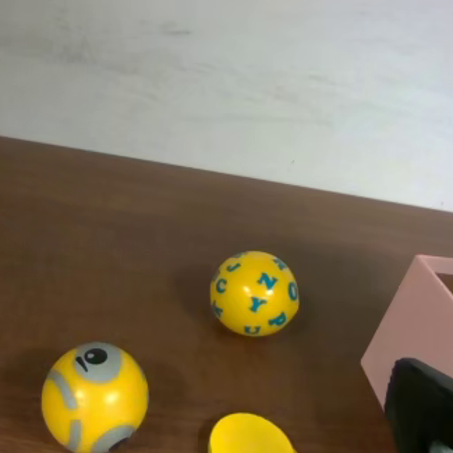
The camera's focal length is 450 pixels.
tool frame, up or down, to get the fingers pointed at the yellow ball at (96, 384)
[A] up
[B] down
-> B
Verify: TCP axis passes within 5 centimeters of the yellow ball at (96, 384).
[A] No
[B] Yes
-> A
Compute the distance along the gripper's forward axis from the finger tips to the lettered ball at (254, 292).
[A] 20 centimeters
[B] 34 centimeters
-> A
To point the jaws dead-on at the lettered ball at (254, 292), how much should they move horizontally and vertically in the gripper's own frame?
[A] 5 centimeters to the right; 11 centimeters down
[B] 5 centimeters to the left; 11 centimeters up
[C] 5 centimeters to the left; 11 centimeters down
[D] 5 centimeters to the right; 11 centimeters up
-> A
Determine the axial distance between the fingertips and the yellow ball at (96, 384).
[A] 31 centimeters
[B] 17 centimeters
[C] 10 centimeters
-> C
